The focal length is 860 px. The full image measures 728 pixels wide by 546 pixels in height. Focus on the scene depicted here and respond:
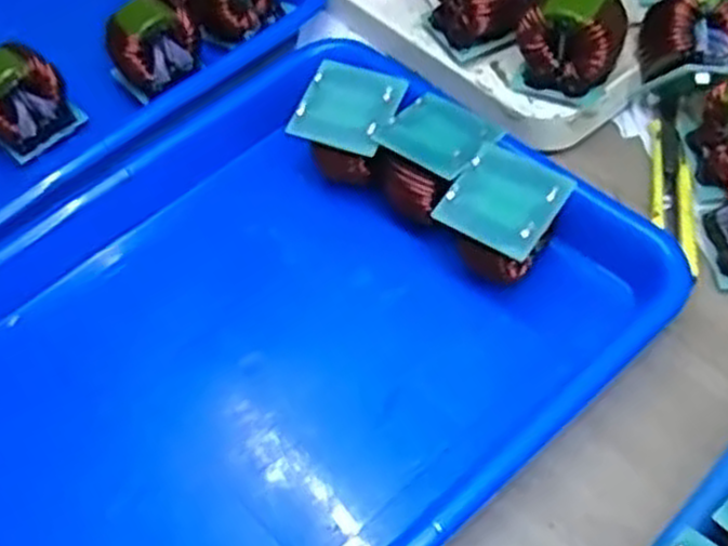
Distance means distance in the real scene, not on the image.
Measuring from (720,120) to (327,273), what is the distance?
20.1 centimetres

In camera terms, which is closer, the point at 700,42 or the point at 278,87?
the point at 700,42

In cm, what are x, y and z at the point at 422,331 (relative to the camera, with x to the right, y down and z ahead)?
(2.7, 2.7, 39.5)

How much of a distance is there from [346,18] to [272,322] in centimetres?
22.1

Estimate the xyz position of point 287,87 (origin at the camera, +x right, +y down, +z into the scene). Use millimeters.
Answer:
(-42, -102, 477)

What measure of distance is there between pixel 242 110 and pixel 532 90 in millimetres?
153

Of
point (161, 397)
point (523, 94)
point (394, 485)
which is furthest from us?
point (523, 94)

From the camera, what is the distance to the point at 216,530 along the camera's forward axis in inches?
13.64

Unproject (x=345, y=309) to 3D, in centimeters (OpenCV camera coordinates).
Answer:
(-0.9, 1.7, 40.6)

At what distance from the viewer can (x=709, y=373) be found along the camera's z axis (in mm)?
371

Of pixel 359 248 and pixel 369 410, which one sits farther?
pixel 359 248

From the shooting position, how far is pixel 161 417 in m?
0.38

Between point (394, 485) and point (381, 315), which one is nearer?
point (394, 485)

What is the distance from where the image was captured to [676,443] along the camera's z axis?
35.6 centimetres

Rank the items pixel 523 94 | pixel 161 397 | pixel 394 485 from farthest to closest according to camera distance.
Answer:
pixel 523 94 > pixel 161 397 > pixel 394 485

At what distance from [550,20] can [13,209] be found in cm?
27.8

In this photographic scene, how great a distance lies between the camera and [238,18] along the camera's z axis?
0.51 m

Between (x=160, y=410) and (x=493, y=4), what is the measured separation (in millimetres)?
255

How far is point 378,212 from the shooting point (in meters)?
0.44

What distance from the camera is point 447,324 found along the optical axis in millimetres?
394

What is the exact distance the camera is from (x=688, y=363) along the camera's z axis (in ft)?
1.23

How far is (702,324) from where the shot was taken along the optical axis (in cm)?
38.2

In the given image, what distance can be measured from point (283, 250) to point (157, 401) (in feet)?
0.32
